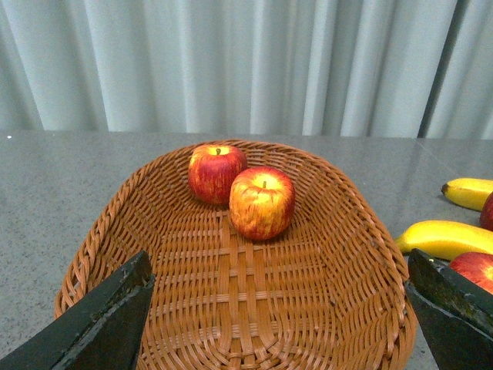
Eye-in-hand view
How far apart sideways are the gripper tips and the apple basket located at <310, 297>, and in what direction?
1.8 in right.

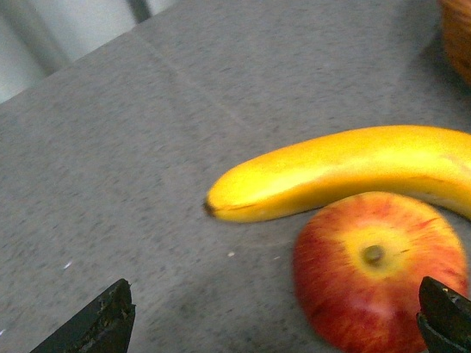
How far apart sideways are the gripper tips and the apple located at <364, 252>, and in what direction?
1.6 in right.

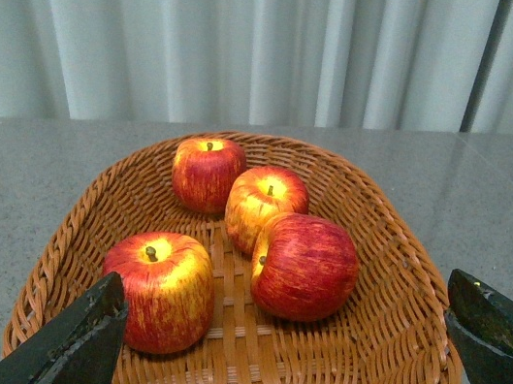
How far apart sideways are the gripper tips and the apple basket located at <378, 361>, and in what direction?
2.7 in right.

